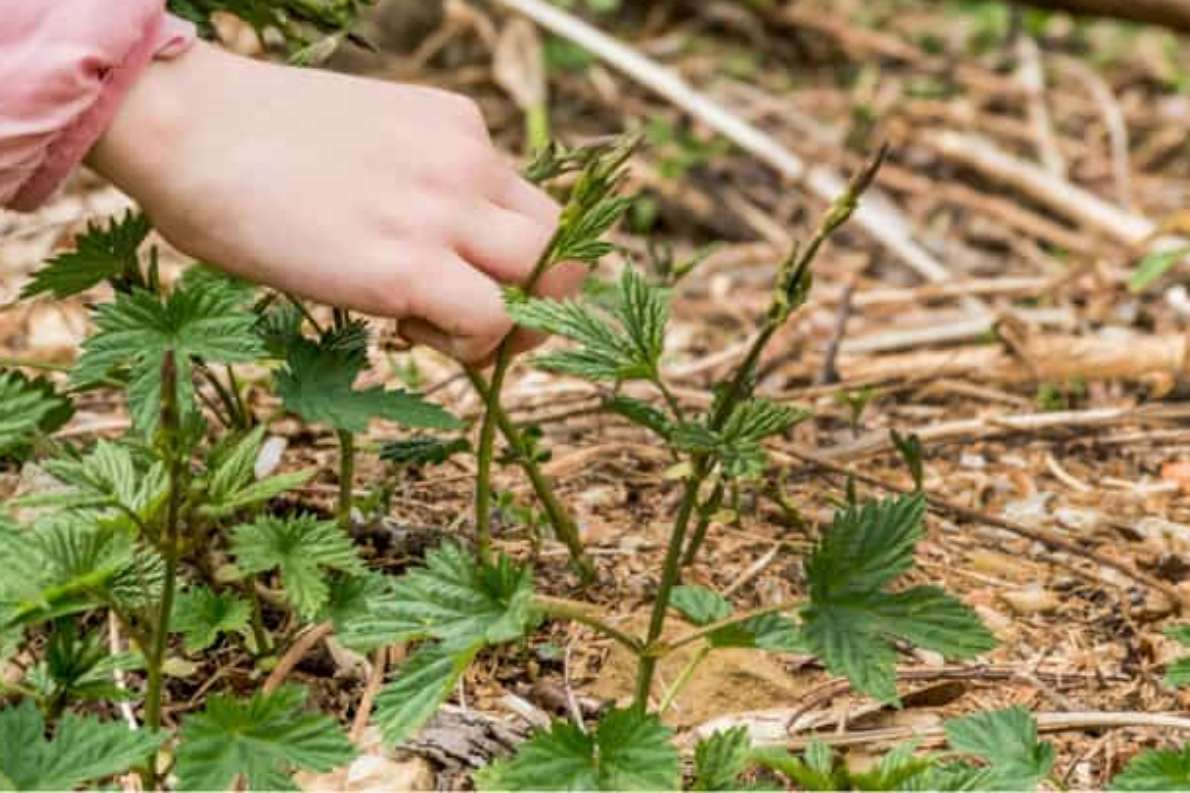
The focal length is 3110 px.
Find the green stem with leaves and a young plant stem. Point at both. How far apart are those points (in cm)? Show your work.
Green stem with leaves: at (731, 402), depth ≈ 89.7 cm
Young plant stem: at (167, 559), depth ≈ 87.3 cm
Offset across the image ≈ 16.6 cm
Depth offset = 89.7 − 87.3 = 2.4 cm
Straight-line distance = √(offset across the image² + depth offset²) = √(16.6² + 2.4²) = 16.8 cm
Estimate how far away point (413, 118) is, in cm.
94.0
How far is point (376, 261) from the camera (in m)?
0.917
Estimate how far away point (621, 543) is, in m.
1.037
